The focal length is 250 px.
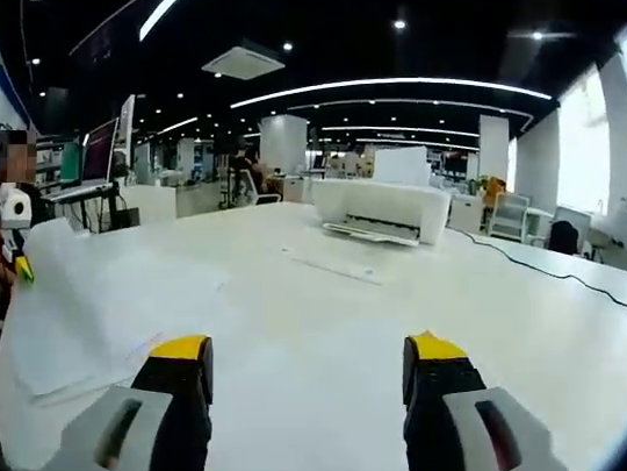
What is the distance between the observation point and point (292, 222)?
81.4cm

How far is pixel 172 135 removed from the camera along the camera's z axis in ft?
15.32

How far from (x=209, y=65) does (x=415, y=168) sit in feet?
11.23

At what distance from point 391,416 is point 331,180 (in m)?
0.67

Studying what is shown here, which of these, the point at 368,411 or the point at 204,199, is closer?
the point at 368,411

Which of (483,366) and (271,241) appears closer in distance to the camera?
(483,366)

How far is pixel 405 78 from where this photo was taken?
3.28 m

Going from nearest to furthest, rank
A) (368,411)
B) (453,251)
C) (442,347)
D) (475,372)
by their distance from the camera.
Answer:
(475,372)
(442,347)
(368,411)
(453,251)

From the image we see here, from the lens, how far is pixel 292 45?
2.50 m

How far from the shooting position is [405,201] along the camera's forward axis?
640 millimetres

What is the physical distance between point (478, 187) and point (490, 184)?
440 mm

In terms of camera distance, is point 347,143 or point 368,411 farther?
point 347,143

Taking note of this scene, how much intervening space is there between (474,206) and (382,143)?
311.4cm

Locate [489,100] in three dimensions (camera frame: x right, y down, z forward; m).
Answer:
(3.677, -2.747, 3.496)

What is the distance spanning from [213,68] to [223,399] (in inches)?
156.55

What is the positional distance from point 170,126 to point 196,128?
2.310 feet

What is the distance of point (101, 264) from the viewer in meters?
0.36

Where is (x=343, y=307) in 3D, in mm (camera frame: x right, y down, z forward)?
(41, 99, 325)

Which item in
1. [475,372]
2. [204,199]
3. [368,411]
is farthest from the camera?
[204,199]

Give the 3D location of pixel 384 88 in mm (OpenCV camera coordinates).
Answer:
(1507, -3028, 4271)

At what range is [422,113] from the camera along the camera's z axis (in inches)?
193.12

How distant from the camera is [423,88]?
3908 millimetres

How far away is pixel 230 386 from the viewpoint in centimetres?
17.6
